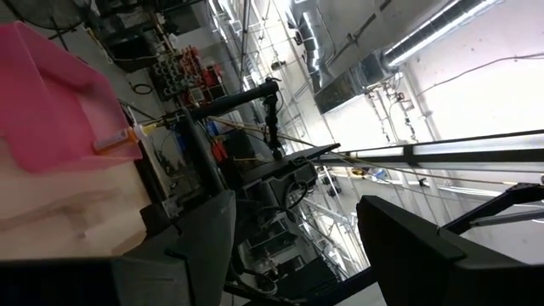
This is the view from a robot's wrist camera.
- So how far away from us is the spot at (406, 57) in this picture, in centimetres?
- 237.5 centimetres, roughly.
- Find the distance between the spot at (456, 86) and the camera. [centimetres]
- Its depth is about 236.4 centimetres.
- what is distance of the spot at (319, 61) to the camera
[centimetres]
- It's roughly 386.7 centimetres from the lens.
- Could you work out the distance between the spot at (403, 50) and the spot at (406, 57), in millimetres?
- 80 millimetres
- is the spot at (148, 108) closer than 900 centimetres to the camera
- Yes
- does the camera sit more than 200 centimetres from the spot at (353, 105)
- Yes
